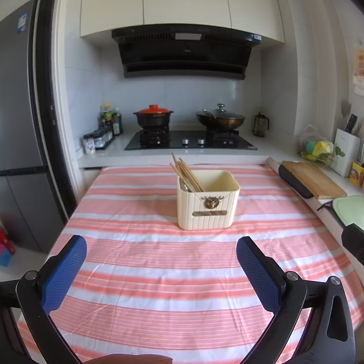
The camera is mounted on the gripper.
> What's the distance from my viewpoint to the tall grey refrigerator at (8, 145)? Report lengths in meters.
0.663 m
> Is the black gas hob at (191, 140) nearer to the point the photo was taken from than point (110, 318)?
No
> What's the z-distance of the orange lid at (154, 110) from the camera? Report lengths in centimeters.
100.2 cm
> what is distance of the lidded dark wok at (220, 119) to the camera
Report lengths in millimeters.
955 mm
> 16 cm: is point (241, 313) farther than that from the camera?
Yes
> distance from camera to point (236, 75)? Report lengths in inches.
43.9 in
